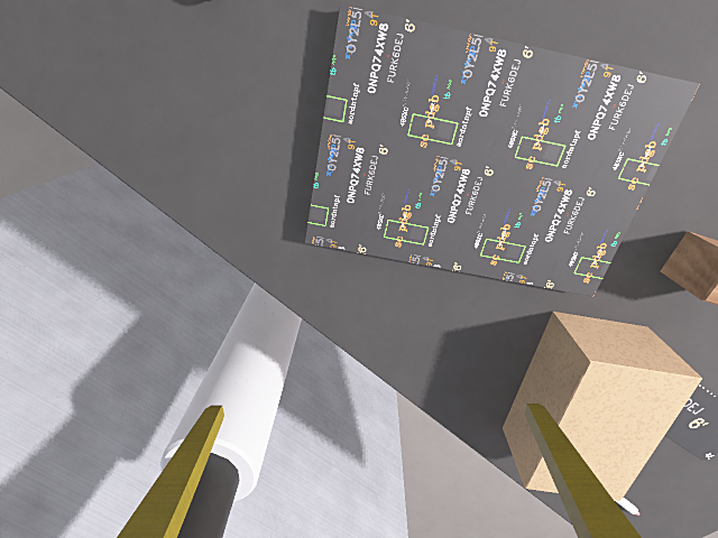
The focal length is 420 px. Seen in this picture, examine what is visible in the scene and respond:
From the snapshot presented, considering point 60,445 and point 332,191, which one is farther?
point 60,445

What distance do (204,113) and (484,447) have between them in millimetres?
364

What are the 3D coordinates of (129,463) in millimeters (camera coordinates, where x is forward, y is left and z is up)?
(502, 273, -232)

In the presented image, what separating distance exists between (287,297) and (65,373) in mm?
378

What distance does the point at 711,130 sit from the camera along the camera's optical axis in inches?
10.53

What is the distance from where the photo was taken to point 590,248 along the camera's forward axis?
290 mm

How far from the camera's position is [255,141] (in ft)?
0.910

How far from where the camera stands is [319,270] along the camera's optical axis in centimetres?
31.7

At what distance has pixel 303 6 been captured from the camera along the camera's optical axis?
0.244m

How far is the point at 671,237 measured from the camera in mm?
299

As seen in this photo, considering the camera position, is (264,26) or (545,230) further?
(545,230)

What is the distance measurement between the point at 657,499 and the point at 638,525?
4.1 cm

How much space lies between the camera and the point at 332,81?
24.8 centimetres

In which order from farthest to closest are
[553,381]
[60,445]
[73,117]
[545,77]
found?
[60,445], [553,381], [73,117], [545,77]

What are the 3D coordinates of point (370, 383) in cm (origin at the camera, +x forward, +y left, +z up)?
(102.6, -2.9, -28.0)

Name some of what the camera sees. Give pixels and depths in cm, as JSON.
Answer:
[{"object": "book", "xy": [485, 151], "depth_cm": 26.4}, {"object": "card", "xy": [698, 424], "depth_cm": 37.2}, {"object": "box", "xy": [599, 398], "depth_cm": 28.4}]

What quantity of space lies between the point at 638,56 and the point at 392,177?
0.161 meters

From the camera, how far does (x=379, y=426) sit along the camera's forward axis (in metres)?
0.928
